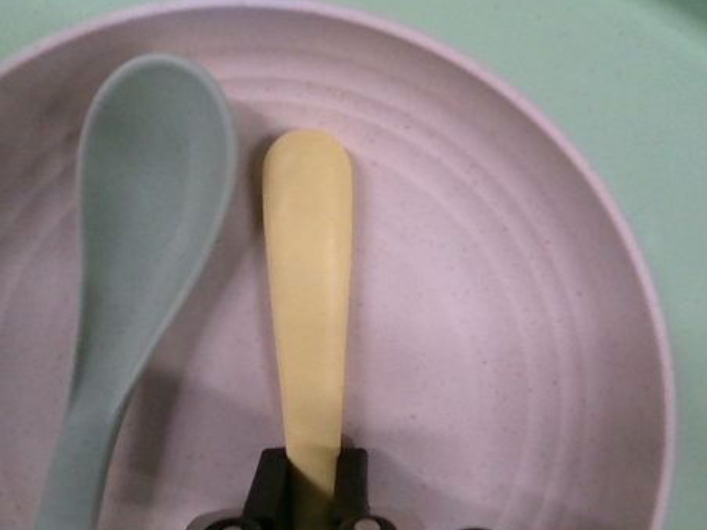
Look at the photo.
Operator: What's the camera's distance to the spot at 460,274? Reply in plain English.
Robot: The z-distance from the camera to the spot at 460,274 is 161 mm.
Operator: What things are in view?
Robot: Pink plate, grey-green spoon, yellow rounded piece, black gripper, green surface
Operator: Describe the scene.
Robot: A speckled pink plate sits on a pale green surface. A grey-green spoon rests on it, and beside the spoon a black gripper holds a long yellow piece with a rounded end.
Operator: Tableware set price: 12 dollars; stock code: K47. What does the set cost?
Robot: The set costs 12 dollars.
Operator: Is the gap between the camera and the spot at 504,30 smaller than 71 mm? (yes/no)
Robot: no
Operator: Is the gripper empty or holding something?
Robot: The gripper is holding something yellow.
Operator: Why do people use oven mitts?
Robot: They protect hands from burns when handling hot dishes.
